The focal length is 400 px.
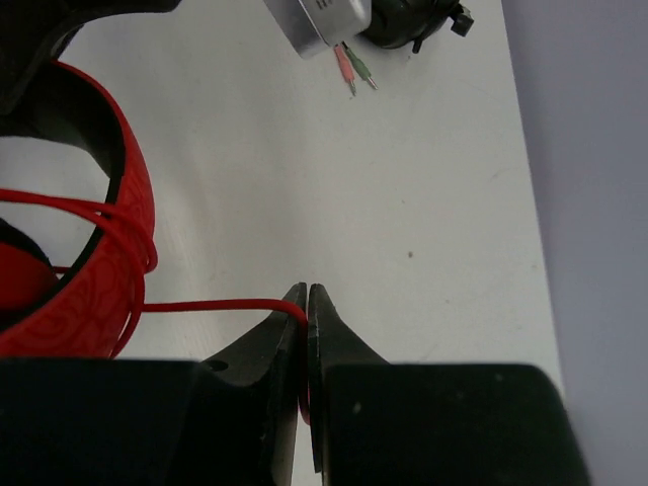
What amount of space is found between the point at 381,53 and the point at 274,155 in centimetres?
16.4

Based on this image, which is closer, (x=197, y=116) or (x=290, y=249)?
(x=197, y=116)

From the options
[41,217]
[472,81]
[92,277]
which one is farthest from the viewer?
[472,81]

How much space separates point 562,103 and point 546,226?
0.152 m

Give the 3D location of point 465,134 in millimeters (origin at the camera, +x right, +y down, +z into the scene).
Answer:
(162, -132, 454)

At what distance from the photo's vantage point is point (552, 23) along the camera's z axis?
451 mm

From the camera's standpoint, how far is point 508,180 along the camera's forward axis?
1.606 ft

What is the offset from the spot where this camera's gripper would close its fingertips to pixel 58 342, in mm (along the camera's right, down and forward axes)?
(-67, 9, -42)

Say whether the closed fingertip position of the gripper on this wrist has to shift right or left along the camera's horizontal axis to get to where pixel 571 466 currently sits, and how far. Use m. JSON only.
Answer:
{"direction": "right", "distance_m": 0.024}

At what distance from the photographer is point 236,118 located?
13.00 inches

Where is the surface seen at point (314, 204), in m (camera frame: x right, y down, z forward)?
(-0.009, -0.041, 0.364)

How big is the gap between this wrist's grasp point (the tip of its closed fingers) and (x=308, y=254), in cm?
21.1

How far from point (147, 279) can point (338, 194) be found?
0.598 ft

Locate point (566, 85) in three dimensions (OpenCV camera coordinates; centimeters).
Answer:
(28.0, -18.9, 45.4)

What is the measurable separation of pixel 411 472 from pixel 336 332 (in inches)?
2.69

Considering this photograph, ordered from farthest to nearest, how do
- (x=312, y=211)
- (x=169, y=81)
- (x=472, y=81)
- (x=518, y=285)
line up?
(x=518, y=285), (x=472, y=81), (x=312, y=211), (x=169, y=81)

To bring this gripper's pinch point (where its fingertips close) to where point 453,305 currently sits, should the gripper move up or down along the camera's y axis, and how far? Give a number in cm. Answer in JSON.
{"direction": "down", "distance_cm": 4.7}

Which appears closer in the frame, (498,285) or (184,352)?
(184,352)

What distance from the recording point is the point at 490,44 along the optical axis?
1.563 ft

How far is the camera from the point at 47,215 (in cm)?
26.8

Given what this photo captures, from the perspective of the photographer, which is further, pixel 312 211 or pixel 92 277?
pixel 312 211

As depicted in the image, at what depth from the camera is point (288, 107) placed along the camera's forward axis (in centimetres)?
35.2

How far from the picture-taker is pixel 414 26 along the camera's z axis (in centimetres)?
34.7

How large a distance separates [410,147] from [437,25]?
0.114 metres

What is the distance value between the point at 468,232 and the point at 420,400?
1.492 ft

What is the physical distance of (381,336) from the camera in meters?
0.397

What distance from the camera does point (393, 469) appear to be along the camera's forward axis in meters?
0.030
